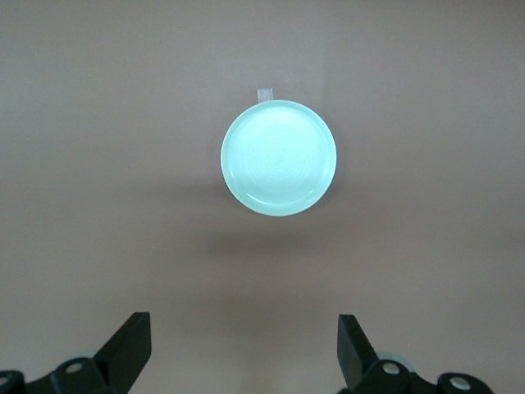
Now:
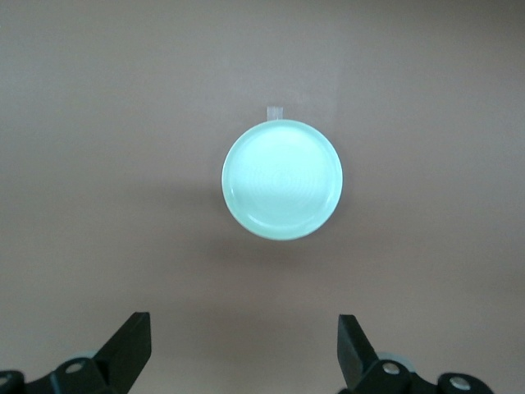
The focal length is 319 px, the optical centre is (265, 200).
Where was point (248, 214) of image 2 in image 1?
[250, 195]
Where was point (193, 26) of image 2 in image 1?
[177, 18]
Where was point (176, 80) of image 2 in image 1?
[167, 72]
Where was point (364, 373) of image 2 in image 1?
on the gripper
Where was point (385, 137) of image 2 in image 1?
[374, 107]
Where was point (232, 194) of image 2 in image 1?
[232, 176]
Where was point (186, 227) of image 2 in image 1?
[192, 213]
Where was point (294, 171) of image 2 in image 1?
[289, 149]
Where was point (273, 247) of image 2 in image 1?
[276, 224]
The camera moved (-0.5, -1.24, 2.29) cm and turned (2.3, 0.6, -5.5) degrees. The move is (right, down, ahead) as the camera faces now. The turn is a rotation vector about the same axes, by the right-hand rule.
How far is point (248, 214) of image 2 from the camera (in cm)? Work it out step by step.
Same point in image 1: (250, 195)
Lens distortion: small
Without the rotation = (250, 195) rotated by (-2.3, -0.6, 5.5) degrees = (247, 206)
Shift in y = 206 − 214 = -8 px, too small to triangulate
Depth by eye ≈ 51.1 cm
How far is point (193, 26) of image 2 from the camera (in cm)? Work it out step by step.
Same point in image 1: (177, 18)
Lens distortion: small
Without the rotation = (177, 18) rotated by (-2.3, -0.6, 5.5) degrees = (192, 27)
Shift in x = 192 − 193 = -1 px, too small to triangulate
Depth by eye ≈ 46.0 cm
